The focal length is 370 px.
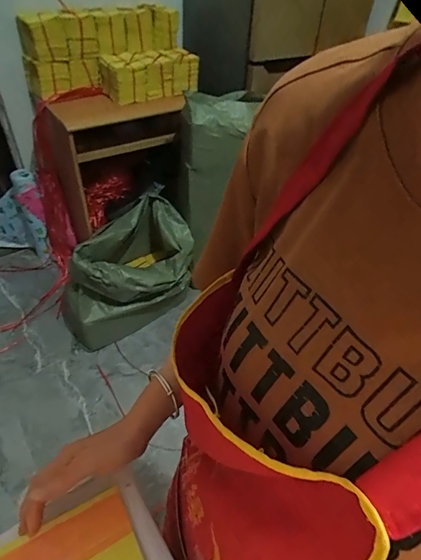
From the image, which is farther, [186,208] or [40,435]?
[186,208]

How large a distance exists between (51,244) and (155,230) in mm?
598

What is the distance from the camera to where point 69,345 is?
1648 mm

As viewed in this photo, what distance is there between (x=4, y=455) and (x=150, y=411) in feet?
3.92

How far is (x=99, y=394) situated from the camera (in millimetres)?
1479

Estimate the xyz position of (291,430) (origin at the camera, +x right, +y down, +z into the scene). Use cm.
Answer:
(4.2, 7.8, 19.2)

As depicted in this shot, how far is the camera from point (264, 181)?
24.0cm

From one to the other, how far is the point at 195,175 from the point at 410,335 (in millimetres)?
1475

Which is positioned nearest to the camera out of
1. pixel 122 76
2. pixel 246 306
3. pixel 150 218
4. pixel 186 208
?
pixel 246 306

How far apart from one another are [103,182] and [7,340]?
83.1 cm

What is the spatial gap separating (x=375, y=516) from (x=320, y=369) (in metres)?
0.06

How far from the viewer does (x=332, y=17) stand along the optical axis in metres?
1.53

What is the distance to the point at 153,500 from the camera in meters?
1.15

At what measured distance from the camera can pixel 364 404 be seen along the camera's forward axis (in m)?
0.17

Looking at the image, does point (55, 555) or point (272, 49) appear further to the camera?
point (272, 49)

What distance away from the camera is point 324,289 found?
18.1cm

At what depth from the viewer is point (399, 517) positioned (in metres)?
0.15

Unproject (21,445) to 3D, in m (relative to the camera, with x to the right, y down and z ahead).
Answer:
(-0.671, 0.588, 1.308)

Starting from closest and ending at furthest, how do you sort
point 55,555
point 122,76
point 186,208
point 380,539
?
point 380,539 → point 55,555 → point 122,76 → point 186,208

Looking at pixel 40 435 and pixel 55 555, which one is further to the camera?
pixel 40 435

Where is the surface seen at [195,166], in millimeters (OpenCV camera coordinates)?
(-63, -470, 1518)

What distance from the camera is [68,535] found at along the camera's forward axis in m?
0.35

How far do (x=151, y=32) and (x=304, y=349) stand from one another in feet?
6.26
